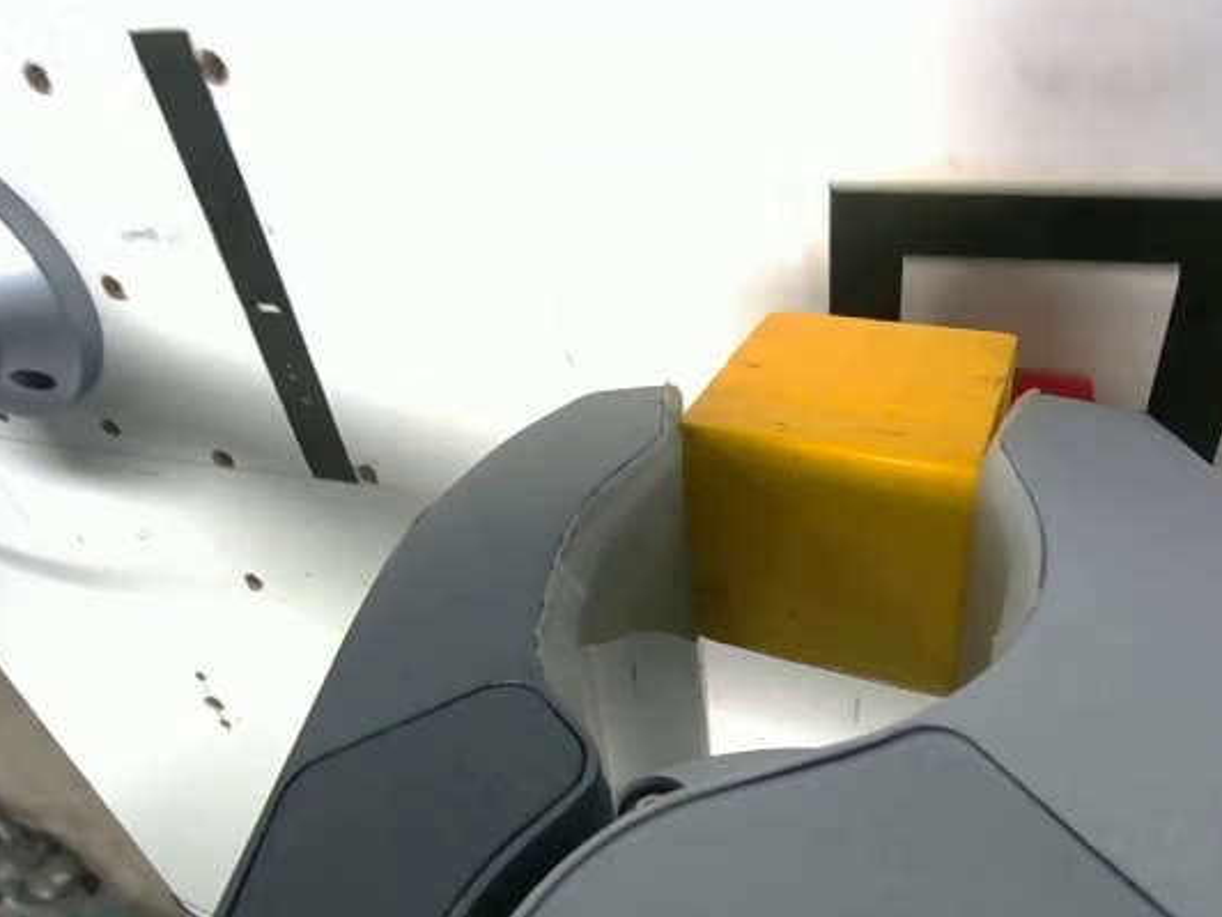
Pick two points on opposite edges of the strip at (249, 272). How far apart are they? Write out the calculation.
True size ≈ 14.8 cm
Opposite edges: (157, 30), (328, 479)
Size in pixels = √((328 - 157)² + (479 - 30)²) = 480 px
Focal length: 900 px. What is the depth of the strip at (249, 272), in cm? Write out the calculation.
Depth = focal length · true size / size in pixels = 900 · 14.8 / 480 = 27.8 cm
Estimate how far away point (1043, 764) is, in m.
0.061
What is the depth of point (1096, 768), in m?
0.061
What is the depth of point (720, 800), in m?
0.062
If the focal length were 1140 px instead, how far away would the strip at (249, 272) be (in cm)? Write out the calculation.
Depth = focal length · true size / size in pixels = 1140 · 14.8 / 480 = 35.1 cm
